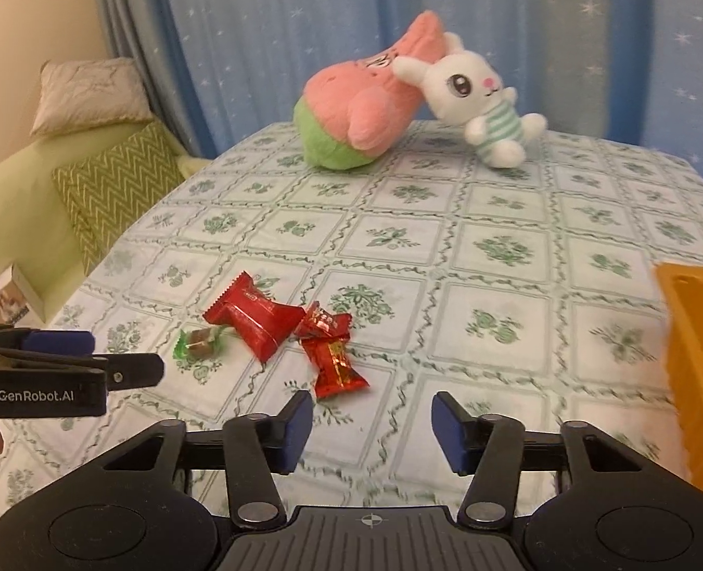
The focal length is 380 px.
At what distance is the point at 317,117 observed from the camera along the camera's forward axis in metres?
0.432

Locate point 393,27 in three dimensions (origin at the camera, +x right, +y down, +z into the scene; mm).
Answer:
(85, -581, 733)

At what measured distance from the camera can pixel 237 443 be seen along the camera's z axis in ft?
0.263

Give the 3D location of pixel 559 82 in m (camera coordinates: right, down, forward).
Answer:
(0.342, -0.347, 0.523)

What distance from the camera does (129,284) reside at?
1.223ft

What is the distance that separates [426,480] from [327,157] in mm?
380

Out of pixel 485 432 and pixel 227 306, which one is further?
pixel 227 306

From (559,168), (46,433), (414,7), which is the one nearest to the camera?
(46,433)

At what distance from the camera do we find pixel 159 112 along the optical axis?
1.182m

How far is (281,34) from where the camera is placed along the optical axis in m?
0.818

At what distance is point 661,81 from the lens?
448 millimetres

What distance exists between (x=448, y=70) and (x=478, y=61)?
4.9cm

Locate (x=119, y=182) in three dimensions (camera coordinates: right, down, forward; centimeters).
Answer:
(-70.5, -32.0, 101.0)

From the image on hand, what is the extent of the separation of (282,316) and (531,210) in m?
0.269

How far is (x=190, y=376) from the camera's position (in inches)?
10.64

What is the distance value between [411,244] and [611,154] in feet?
1.320

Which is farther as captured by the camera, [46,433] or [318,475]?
[46,433]

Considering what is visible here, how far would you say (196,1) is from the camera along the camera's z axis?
0.901 m

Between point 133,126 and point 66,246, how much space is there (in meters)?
0.455

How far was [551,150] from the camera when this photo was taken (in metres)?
0.489

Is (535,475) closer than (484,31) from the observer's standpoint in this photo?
Yes

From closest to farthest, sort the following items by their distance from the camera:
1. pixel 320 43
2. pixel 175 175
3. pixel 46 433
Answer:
pixel 46 433
pixel 320 43
pixel 175 175

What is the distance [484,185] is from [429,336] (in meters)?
0.235
